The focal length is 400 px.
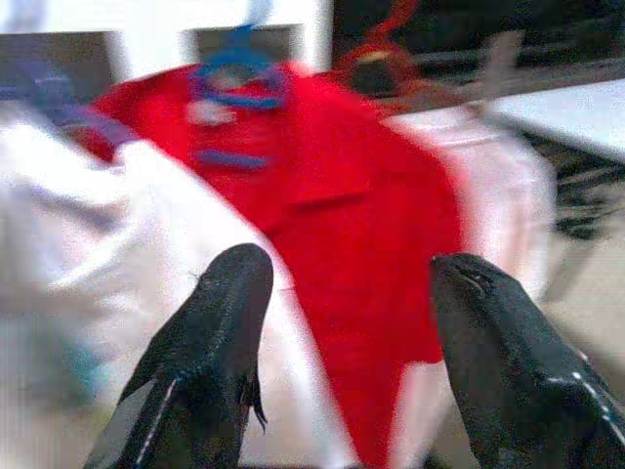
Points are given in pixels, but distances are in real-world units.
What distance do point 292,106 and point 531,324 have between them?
26.6 cm

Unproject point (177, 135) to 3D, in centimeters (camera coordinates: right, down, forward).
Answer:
(-11.5, -8.2, 32.6)

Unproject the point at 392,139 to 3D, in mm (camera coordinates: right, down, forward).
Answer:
(56, -71, 296)

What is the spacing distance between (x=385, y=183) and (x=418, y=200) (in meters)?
0.030

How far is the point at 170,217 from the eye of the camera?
0.235 m

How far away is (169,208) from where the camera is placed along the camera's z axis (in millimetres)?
233

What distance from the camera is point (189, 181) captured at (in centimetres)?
22.8

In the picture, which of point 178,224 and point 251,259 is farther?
point 178,224

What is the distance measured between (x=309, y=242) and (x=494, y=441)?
28.4 centimetres

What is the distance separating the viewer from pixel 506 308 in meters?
0.071

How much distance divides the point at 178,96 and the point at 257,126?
0.071 metres

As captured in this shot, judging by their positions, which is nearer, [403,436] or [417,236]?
[417,236]

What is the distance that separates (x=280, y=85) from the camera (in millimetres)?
302

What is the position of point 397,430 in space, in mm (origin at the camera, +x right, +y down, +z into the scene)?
(92, 222, 451)

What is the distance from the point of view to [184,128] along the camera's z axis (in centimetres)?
32.6

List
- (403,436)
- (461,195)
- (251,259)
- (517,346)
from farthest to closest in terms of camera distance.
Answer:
(403,436) > (461,195) > (251,259) > (517,346)

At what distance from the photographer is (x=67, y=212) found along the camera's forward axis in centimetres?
26.6

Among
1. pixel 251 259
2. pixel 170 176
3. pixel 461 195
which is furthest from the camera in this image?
pixel 461 195

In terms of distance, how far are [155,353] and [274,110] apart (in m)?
0.271

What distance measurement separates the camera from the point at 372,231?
1.093 feet

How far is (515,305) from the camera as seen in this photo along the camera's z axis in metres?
0.071

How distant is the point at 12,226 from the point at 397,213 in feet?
0.881
